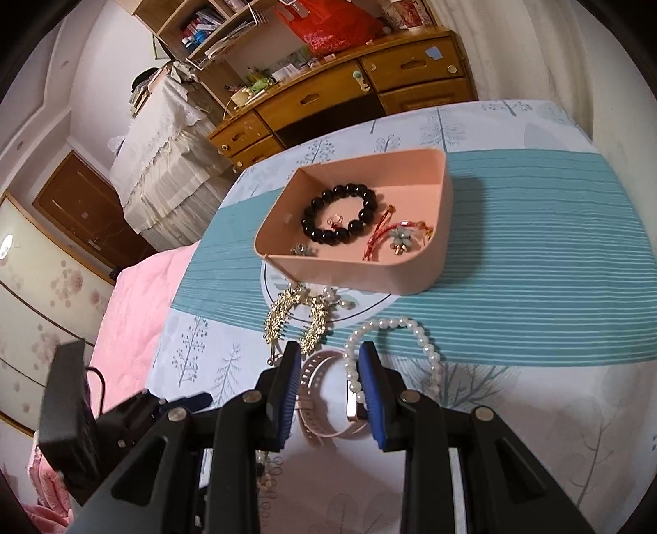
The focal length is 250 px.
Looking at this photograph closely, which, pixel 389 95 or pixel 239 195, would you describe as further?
pixel 389 95

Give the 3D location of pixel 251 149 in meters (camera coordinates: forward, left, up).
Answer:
(1.061, 0.379, 0.649)

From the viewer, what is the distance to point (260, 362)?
22.7 cm

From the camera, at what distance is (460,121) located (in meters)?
0.257

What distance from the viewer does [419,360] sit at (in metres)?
0.159

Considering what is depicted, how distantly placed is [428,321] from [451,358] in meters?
0.032

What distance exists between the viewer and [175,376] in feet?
0.949

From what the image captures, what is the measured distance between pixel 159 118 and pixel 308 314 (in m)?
1.559

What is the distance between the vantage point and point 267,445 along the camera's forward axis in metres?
0.066

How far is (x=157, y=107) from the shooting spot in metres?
0.917

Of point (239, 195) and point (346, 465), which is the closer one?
point (346, 465)

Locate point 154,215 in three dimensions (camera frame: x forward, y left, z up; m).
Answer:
(1.549, 1.361, 0.522)

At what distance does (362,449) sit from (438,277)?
5.42 inches

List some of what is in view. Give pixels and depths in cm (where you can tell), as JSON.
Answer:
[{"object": "pink box", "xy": [444, 230], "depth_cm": 17.1}, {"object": "pearl bracelet", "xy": [411, 329]}, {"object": "pink watch", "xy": [325, 394], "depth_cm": 18.0}, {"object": "wooden dresser", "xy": [329, 95], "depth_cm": 75.0}, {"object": "red cord bracelet", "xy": [377, 237]}, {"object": "black bead bracelet", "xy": [341, 214]}]

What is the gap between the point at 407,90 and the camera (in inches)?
26.01

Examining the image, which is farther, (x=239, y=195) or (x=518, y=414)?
(x=239, y=195)

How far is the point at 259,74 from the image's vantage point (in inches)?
41.09

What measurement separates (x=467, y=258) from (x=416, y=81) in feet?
2.704
